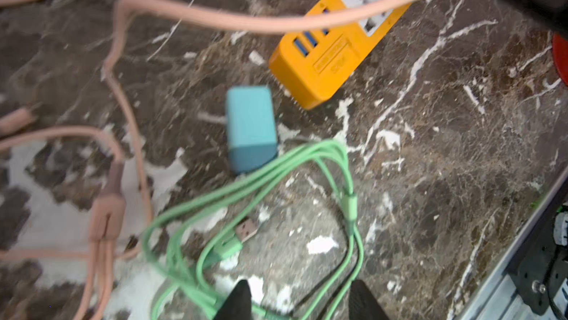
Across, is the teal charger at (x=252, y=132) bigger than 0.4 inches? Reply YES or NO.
YES

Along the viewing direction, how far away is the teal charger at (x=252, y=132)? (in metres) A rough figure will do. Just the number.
0.14

